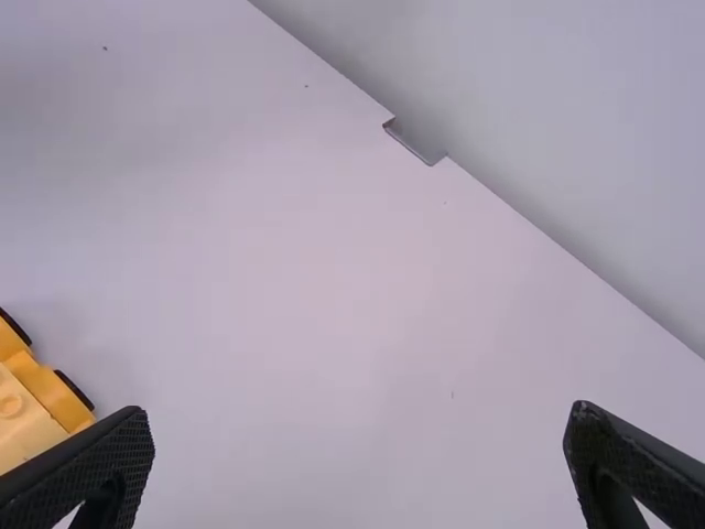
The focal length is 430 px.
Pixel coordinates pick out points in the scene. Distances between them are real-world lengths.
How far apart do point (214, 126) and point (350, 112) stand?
13.5 cm

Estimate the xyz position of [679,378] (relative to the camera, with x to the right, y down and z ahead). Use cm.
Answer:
(27.5, 9.2, 36.1)

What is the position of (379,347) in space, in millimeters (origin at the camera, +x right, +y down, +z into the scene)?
(17, 52, 289)

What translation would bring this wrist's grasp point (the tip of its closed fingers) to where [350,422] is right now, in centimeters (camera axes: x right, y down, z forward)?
(-0.2, 5.6, 16.1)

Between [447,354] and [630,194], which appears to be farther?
[630,194]

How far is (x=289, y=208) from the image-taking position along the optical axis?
1.082 feet

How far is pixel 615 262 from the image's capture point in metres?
0.408

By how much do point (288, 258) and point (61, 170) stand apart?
0.530ft

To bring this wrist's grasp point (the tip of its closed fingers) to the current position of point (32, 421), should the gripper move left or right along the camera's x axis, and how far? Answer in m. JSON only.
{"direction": "left", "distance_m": 0.133}

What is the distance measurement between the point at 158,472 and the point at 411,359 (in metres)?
0.162

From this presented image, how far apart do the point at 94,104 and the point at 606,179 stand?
0.424 m

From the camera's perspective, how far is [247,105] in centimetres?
38.0

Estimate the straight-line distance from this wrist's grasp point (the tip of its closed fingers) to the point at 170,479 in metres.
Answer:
0.164

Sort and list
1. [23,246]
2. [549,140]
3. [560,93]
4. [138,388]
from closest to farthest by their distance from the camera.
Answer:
[138,388] → [23,246] → [560,93] → [549,140]

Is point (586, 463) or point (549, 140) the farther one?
point (549, 140)

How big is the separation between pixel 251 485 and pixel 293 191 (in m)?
0.210

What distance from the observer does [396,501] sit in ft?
0.784

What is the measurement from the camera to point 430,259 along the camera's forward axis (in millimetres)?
347

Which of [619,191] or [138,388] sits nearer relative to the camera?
[138,388]

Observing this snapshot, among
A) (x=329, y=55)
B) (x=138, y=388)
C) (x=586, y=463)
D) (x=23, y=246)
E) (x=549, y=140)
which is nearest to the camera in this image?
(x=586, y=463)

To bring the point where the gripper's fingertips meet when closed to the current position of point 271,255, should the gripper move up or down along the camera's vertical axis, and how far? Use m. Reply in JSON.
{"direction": "up", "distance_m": 0.045}

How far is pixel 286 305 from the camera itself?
284 millimetres

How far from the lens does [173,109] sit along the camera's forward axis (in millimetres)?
349

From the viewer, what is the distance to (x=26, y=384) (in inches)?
7.35

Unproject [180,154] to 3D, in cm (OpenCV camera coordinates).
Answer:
(-13.1, -8.7, 32.5)

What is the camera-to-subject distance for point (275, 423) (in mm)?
242

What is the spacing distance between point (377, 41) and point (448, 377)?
0.338 meters
